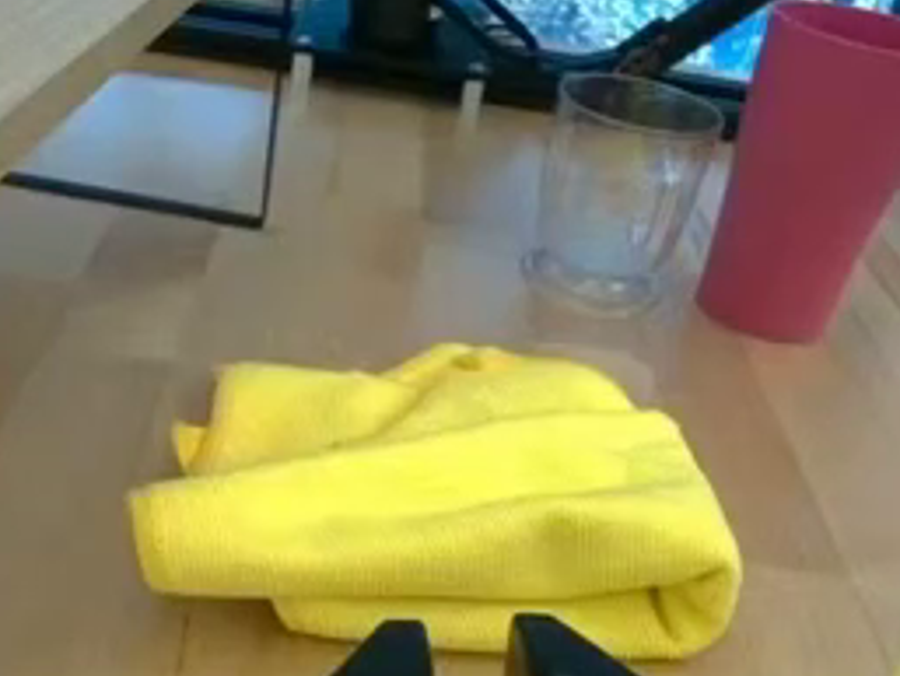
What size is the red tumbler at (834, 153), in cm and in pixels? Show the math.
Physical span ≈ 14.1 cm
Opposite edges: (785, 339), (872, 11)
Apparent span = sqrt((872 - 785)^2 + (339 - 11)^2) = 339 px
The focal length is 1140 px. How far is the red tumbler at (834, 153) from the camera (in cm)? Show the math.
Depth = focal length * physical span / apparent span = 1140 * 14.1 / 339 = 47.4 cm
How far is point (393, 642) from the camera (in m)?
0.097
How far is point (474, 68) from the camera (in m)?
0.714
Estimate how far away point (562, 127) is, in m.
0.494
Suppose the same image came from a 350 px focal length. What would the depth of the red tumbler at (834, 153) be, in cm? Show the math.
Depth = focal length * physical span / apparent span = 350 * 14.1 / 339 = 14.6 cm
